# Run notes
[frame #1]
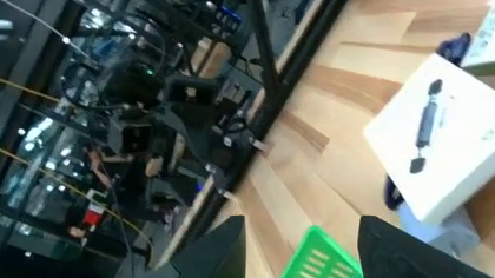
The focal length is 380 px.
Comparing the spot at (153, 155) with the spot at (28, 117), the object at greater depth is the spot at (28, 117).
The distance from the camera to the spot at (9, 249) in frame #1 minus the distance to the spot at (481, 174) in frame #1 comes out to 407 centimetres.
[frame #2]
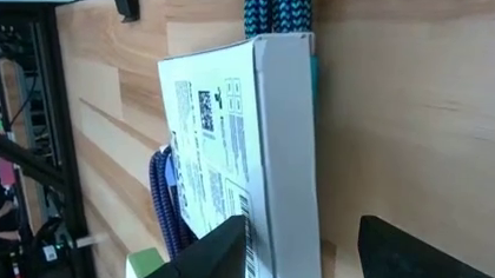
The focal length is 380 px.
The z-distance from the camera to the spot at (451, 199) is 9 centimetres.
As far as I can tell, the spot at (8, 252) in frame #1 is 427 centimetres from the camera.
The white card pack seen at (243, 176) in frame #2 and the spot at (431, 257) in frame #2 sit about 5 centimetres from each other.
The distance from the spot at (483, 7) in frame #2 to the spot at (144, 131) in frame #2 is 24 centimetres.
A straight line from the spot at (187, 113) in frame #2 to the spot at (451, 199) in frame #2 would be 10 centimetres long.
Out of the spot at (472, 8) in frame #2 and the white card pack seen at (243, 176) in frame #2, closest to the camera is the spot at (472, 8) in frame #2.
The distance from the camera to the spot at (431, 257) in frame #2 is 7 centimetres.
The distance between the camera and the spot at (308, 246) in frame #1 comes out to 31 centimetres.
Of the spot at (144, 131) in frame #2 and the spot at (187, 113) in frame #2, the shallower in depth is the spot at (187, 113) in frame #2.
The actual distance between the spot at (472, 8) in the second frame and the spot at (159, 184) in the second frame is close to 18 centimetres.
